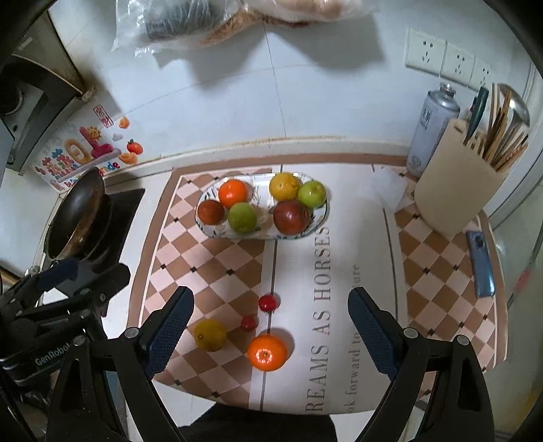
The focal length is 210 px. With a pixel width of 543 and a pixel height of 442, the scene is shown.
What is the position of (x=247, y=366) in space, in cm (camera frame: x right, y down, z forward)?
(-4.0, 23.5, 31.0)

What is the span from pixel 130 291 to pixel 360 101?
0.69 meters

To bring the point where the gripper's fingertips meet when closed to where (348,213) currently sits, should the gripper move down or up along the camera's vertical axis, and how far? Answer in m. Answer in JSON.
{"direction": "up", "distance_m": 0.073}

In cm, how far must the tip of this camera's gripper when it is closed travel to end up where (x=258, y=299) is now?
25.2

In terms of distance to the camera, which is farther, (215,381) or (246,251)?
(246,251)

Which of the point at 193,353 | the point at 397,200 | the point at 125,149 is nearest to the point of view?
the point at 193,353

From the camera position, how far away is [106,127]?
421 millimetres

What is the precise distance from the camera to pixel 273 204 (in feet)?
1.46

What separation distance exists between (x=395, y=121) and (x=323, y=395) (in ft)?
1.92

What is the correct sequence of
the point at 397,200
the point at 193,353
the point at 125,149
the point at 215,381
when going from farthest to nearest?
the point at 125,149 → the point at 397,200 → the point at 193,353 → the point at 215,381

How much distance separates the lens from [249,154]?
0.53 m

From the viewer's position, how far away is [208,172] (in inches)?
21.35

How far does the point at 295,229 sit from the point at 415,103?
15.95 inches

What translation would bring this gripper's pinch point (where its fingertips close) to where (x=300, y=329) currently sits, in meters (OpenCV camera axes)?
(0.050, 0.131, 0.198)

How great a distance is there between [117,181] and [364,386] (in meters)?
0.94

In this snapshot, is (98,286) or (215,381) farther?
(215,381)

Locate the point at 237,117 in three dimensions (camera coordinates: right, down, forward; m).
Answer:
(-0.075, -0.266, 0.435)

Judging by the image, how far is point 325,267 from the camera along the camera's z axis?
0.37 meters

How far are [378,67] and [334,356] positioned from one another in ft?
1.76

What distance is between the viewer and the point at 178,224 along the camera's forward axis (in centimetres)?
47.9

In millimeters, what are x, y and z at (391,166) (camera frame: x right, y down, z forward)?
(308, -164, 449)

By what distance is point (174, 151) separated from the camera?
536mm

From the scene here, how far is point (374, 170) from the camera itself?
45.1cm

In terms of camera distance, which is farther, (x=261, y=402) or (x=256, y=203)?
(x=256, y=203)

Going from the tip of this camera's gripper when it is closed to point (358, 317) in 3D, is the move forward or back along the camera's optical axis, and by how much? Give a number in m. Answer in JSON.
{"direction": "back", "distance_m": 0.034}

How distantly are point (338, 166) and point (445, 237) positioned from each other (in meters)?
0.31

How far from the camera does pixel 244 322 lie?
33.1cm
